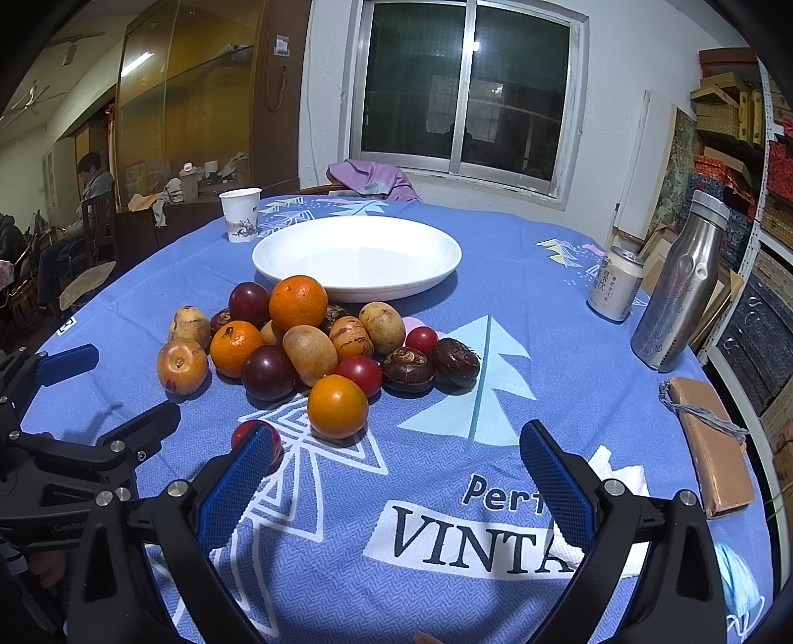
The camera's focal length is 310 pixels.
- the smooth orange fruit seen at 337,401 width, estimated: 3.6 centimetres
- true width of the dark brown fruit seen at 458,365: 3.7 centimetres
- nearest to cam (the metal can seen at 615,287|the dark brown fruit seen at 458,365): The dark brown fruit
